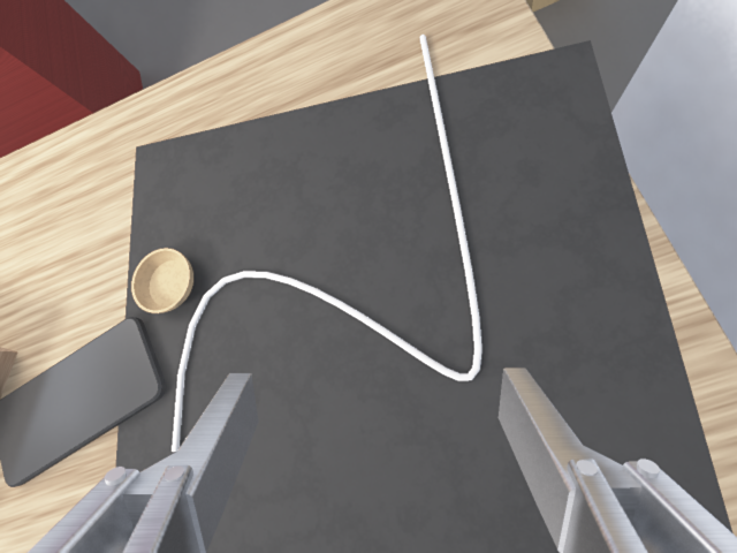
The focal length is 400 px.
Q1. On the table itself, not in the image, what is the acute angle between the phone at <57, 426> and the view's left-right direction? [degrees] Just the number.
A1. 30

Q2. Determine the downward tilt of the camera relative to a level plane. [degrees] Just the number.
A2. 72

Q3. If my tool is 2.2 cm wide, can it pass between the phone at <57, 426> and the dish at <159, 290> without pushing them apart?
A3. Nope.

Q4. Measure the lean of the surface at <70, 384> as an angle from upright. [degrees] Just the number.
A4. 90

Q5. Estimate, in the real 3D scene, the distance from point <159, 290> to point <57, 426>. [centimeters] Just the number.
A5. 13.5

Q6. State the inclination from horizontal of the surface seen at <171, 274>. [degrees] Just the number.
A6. 0

